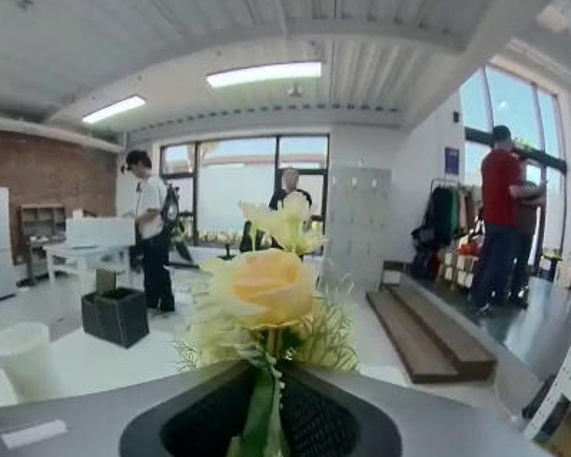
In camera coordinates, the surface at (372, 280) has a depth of 2986 millimeters.
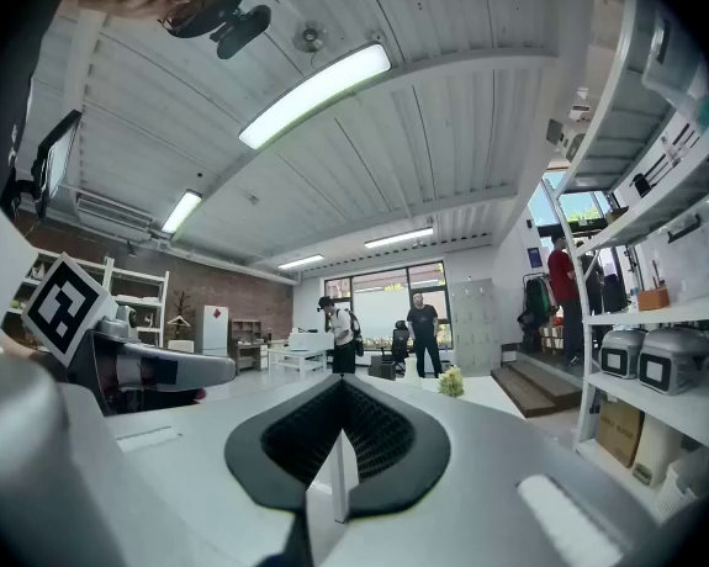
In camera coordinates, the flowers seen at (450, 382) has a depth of 766 millimeters.
